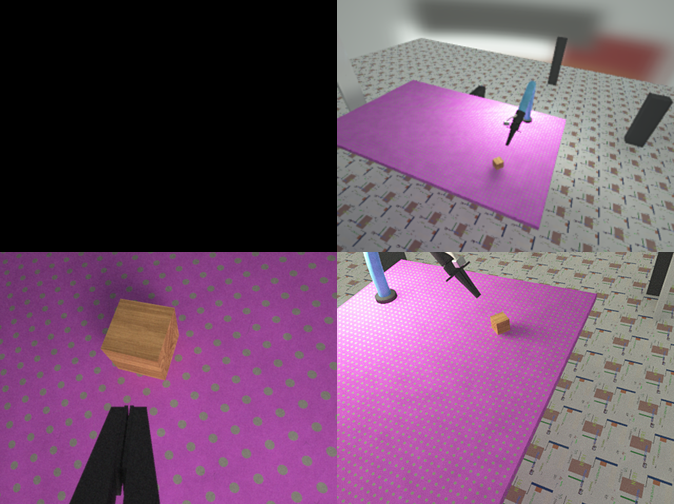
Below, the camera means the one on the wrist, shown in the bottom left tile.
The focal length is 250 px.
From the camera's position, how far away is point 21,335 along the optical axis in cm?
27.7

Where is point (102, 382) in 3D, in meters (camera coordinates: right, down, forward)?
(-0.067, 0.004, 0.247)

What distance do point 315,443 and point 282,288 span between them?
0.497 ft

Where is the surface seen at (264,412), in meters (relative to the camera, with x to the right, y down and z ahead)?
(0.082, 0.029, 0.222)

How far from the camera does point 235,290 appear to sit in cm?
26.2

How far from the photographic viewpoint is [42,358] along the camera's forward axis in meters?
0.26

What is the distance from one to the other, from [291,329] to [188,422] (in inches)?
5.16

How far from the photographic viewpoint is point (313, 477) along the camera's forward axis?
20.3 cm

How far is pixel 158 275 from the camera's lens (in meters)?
0.28

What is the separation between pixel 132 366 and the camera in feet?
0.74

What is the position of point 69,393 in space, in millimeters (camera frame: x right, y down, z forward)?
(-101, 15, 248)

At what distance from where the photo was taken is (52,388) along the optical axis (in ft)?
0.83

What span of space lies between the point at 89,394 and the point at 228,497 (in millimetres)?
155

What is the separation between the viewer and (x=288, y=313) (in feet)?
0.81

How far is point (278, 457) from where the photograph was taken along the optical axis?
210 mm
